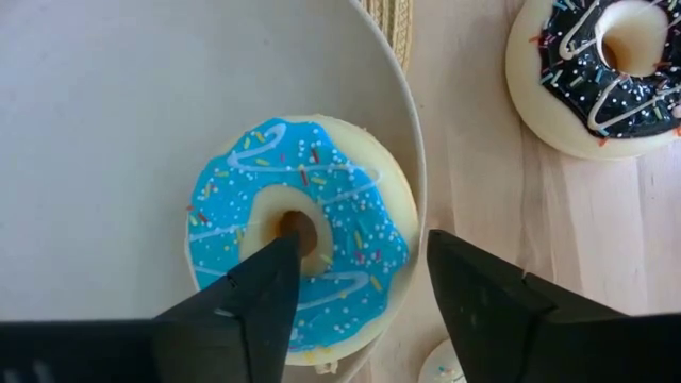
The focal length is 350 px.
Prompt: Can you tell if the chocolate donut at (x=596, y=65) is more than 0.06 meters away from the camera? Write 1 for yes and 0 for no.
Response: 1

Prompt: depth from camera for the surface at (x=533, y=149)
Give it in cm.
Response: 15.7 centimeters

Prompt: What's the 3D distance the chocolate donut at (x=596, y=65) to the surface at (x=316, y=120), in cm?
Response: 10.9 centimeters

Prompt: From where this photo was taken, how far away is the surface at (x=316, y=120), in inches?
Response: 4.1 inches

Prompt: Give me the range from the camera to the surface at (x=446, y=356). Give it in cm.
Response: 14.3 centimeters

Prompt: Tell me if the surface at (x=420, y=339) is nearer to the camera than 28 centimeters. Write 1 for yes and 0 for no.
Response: 1

